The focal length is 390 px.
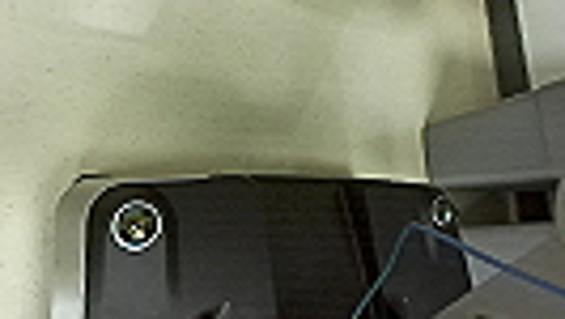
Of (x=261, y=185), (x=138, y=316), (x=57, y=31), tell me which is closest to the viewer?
(x=138, y=316)

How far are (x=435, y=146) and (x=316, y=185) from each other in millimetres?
665

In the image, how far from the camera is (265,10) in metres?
0.957

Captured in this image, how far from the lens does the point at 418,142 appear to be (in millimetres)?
1193

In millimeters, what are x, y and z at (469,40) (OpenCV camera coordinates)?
(704, -449, 1455)

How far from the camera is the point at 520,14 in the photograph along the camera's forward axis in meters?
1.411

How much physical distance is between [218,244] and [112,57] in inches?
18.45

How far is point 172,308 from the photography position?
1.446 feet

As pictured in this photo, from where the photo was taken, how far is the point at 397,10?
1.243 meters

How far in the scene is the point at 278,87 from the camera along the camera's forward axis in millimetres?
939

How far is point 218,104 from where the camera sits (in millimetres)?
845

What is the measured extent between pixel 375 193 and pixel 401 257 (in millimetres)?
112

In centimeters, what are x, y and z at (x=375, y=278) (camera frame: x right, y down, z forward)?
(14.6, 18.6, 60.4)

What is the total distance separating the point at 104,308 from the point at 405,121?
0.992 metres

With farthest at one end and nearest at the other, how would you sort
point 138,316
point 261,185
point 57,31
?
1. point 57,31
2. point 261,185
3. point 138,316

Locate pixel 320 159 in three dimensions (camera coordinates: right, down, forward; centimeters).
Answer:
(9.6, 0.0, 97.5)

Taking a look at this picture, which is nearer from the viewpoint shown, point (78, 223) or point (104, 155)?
point (78, 223)

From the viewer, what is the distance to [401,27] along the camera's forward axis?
123.9cm

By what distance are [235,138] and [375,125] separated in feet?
1.475

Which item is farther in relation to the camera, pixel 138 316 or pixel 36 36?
pixel 36 36

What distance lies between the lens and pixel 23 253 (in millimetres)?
615

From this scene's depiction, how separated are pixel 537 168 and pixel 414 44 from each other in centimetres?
54.5
